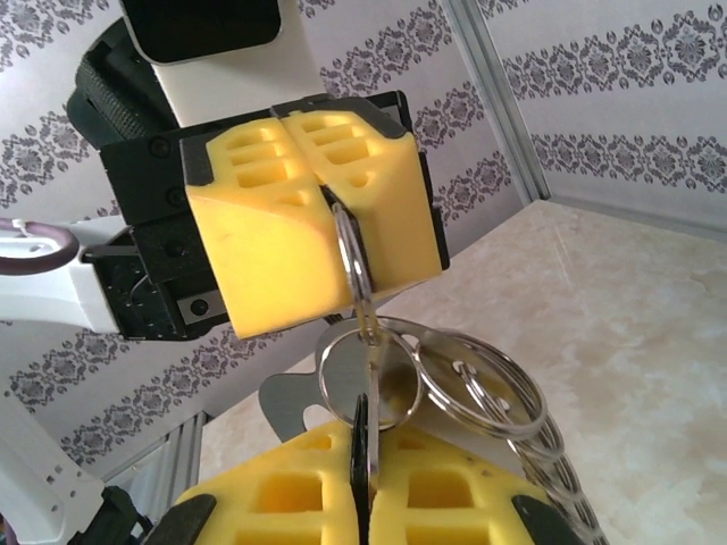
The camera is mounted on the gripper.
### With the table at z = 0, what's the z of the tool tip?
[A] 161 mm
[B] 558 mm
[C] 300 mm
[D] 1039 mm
[C]

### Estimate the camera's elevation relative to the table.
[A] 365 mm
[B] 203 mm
[A]

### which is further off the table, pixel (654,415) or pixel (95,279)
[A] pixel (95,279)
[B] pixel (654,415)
[A]

